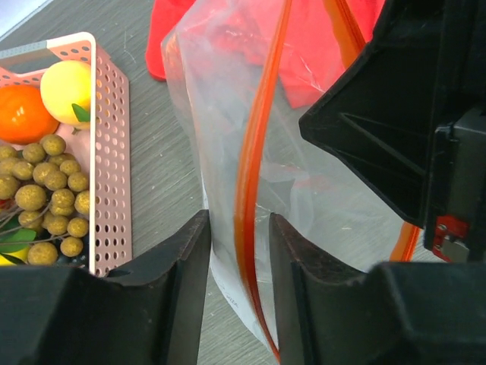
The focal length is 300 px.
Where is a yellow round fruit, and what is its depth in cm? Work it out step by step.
Position in the image: (66, 80)
Edge pixels: (65, 61), (65, 123)
Size in the image = 123 - 61 = 62 px
True size ≈ 7.1 cm
Depth = focal length * true size / size in the image = 300 * 7.1 / 62 = 34.4 cm
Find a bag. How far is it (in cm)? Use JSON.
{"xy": [302, 188], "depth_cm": 34.0}
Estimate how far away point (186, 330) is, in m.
0.087
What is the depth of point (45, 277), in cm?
3.4
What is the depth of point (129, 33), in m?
0.422
